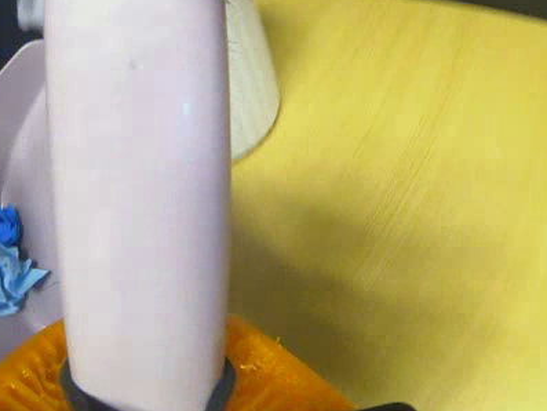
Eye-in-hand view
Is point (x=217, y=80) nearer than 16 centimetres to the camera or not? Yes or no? yes
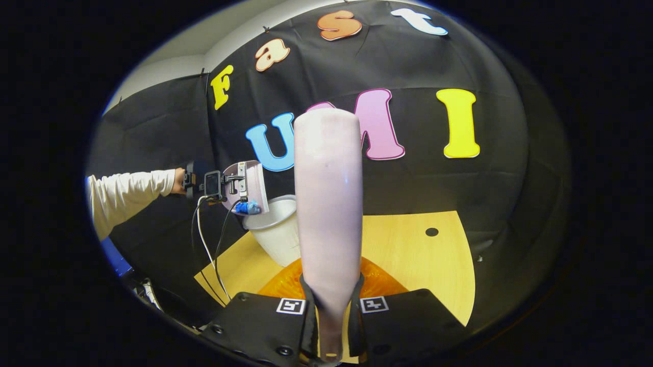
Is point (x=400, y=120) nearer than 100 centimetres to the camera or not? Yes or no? yes
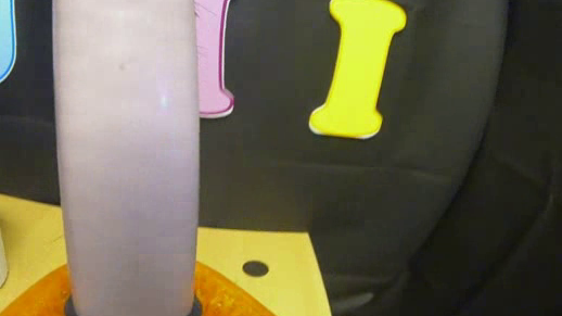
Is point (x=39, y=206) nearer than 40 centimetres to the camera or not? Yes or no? no
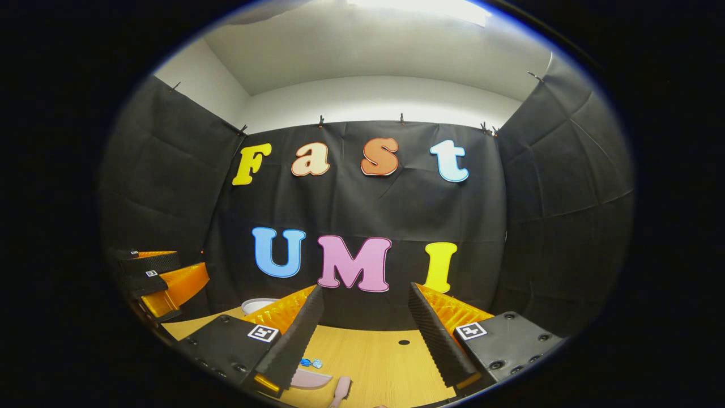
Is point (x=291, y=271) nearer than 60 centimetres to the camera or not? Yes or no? no
